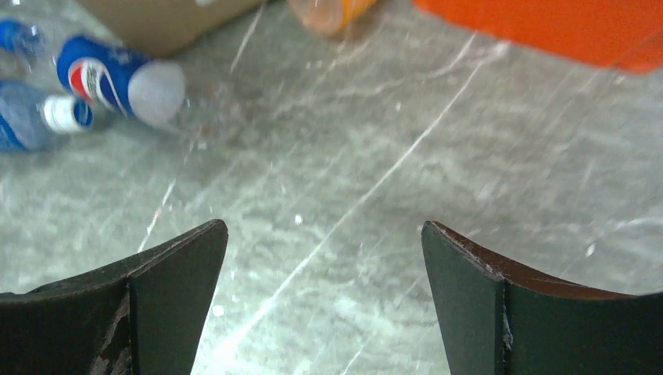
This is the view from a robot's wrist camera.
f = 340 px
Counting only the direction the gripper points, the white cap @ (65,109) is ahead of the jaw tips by fifteen centimetres.
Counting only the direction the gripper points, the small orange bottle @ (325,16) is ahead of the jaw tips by twenty-one centimetres.
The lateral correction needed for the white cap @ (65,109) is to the left.
